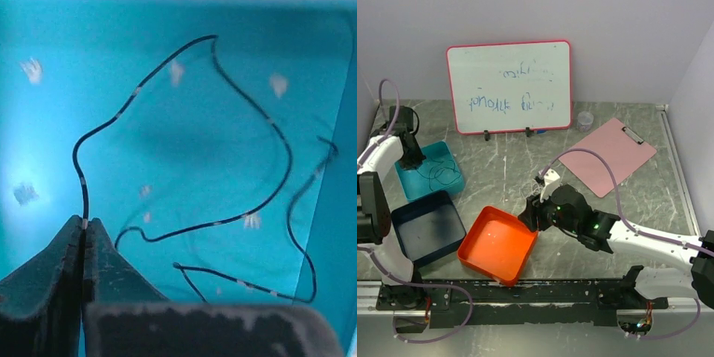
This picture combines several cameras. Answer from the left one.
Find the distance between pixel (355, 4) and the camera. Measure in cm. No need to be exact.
15

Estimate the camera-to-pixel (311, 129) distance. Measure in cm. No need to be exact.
22

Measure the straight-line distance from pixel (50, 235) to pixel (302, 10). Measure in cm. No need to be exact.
17

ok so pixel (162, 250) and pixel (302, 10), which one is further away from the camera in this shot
pixel (162, 250)

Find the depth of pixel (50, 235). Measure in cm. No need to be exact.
21

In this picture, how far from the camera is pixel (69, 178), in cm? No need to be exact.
20

